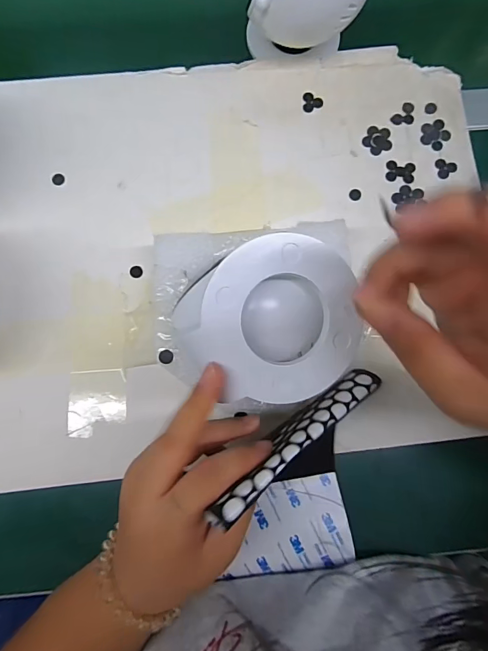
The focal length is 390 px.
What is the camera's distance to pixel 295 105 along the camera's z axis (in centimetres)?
35.5

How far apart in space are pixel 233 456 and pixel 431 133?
33.4 cm

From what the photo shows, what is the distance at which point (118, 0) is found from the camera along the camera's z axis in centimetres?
100.4

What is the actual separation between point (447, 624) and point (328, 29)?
0.418 m

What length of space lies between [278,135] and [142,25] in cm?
98.8

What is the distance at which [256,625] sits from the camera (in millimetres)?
234

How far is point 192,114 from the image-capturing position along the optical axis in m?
0.347

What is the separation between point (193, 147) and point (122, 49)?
0.993 meters

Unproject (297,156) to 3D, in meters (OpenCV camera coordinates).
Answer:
(0.047, -0.150, 0.348)

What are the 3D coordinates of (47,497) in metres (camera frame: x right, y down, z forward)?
(-0.151, 0.132, 0.303)

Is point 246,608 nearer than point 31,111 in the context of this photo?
Yes

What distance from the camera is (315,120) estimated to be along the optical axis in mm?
354

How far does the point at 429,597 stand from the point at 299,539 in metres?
0.086

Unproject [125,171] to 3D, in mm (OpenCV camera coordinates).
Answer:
(-102, -133, 340)

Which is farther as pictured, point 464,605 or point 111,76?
point 111,76

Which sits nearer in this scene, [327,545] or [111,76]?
[327,545]

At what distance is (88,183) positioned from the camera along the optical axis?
0.340m

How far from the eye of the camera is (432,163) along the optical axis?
0.348 meters

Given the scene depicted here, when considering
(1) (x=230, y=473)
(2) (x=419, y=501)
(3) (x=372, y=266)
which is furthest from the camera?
(2) (x=419, y=501)

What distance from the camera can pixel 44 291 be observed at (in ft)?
1.069

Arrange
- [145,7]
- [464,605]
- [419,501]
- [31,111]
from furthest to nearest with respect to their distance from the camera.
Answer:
1. [145,7]
2. [419,501]
3. [31,111]
4. [464,605]

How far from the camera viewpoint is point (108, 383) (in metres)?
0.312

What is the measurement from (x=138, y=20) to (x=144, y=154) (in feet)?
3.205
